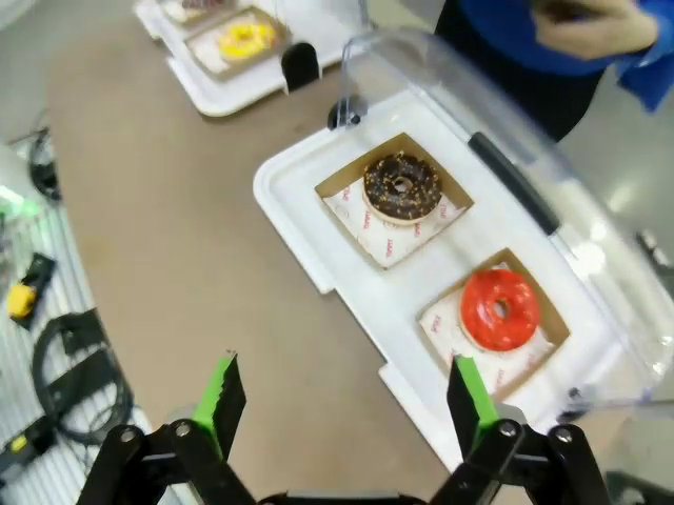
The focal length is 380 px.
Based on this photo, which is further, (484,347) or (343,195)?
(343,195)

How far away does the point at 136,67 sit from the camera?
1.814 feet

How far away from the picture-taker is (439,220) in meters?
0.449

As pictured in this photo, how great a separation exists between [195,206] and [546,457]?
0.466 m

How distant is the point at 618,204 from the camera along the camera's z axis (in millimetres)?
1556

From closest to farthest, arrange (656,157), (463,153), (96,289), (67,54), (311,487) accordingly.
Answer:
(311,487), (96,289), (463,153), (67,54), (656,157)

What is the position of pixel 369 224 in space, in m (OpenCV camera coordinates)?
(0.037, -0.043, 0.448)

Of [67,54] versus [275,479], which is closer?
[275,479]

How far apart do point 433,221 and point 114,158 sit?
18.29 inches

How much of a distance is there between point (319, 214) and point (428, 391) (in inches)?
9.39

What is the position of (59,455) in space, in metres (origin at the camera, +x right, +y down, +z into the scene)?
(-0.483, 0.337, 0.471)

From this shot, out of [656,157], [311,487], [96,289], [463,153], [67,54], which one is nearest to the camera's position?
[311,487]

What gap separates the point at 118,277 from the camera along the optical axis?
0.432m

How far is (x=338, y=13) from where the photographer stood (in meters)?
0.571

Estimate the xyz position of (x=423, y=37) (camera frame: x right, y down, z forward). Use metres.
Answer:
(0.085, -0.222, 0.327)

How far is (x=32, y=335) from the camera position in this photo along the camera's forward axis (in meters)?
0.542

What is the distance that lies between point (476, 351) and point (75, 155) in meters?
0.645

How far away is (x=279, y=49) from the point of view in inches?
20.75

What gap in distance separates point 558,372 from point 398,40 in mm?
404

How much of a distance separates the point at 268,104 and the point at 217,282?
26.9 cm

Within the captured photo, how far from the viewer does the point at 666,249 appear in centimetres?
151.9

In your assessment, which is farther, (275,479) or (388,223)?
(388,223)

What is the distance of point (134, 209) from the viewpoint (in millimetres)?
462
